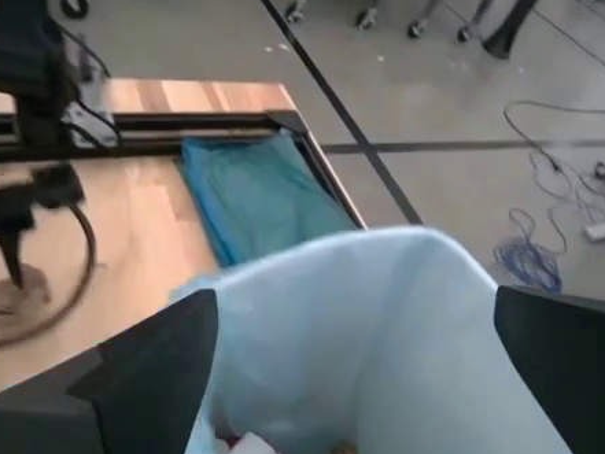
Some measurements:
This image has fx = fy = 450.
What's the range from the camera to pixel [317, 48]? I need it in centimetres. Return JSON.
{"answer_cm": 276.4}

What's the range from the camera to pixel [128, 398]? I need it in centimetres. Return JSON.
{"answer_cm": 7.1}

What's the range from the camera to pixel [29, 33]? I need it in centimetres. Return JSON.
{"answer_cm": 45.7}

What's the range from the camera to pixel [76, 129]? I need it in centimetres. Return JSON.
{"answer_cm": 58.6}

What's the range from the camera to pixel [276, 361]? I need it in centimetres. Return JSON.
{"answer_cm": 24.6}

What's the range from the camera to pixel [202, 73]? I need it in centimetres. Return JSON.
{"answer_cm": 222.9}

